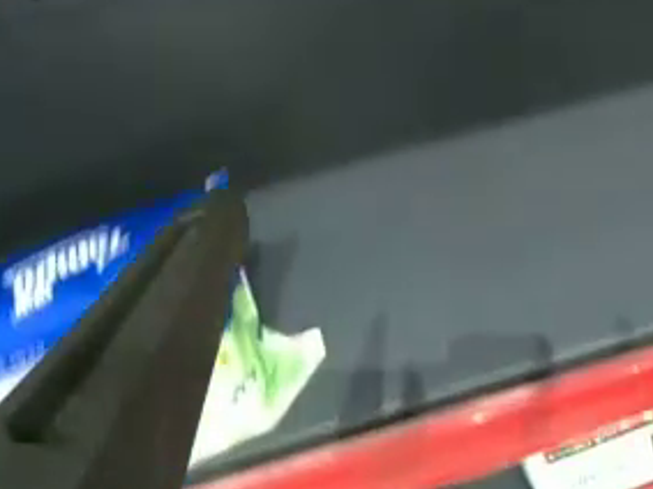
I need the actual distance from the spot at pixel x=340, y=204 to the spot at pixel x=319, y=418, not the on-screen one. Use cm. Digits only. 11.3
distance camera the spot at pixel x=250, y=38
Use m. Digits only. 0.467
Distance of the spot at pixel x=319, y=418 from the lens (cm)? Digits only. 33.8
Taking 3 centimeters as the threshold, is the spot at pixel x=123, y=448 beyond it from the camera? Yes
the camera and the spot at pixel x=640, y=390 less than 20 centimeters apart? No
